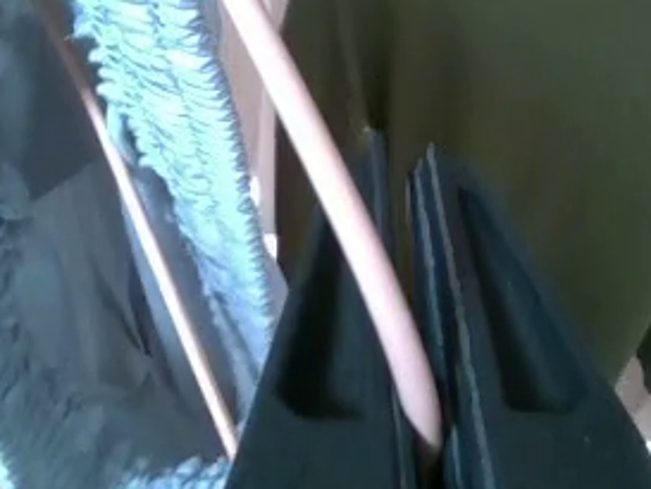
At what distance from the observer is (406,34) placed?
0.402 metres

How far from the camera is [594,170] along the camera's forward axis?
47.1cm

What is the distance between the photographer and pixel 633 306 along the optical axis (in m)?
0.555

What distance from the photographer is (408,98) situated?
427mm
